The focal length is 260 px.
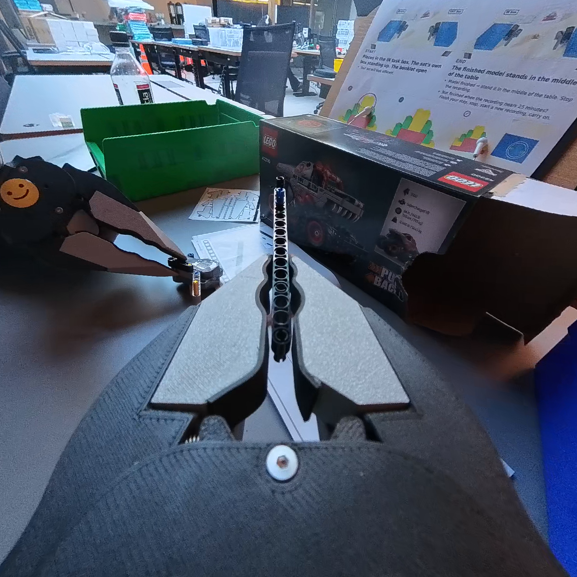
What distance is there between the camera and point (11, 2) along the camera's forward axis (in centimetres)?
356.6

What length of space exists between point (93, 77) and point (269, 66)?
0.958 meters

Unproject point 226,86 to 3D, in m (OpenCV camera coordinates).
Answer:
(-0.792, -2.556, 3.233)

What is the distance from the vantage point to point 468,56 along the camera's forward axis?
302 millimetres

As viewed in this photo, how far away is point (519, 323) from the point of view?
28.2cm

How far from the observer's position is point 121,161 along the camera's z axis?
384 millimetres

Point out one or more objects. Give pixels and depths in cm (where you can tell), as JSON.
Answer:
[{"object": "blue box", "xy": [565, 410], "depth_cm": 19.9}, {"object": "water bottle", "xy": [130, 76]}, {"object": "sticker sheet", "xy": [229, 204], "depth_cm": 45.2}, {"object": "instruction poster", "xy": [476, 70], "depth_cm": 29.8}, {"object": "green bin", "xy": [171, 144], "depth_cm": 40.8}, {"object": "long black beam", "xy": [280, 240], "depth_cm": 13.6}]

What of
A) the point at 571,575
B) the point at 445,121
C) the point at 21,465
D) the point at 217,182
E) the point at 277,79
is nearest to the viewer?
the point at 571,575

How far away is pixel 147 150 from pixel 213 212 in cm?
13.3

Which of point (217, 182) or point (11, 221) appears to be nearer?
point (11, 221)

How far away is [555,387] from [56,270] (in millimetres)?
513

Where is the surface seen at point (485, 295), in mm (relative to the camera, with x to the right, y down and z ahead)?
(210, 6, 289)

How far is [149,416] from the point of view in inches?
2.41

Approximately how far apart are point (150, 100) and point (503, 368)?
0.733m

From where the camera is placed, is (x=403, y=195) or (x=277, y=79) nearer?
(x=403, y=195)

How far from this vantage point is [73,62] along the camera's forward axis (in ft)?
6.710

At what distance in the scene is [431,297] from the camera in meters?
0.307

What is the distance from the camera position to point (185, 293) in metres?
0.298
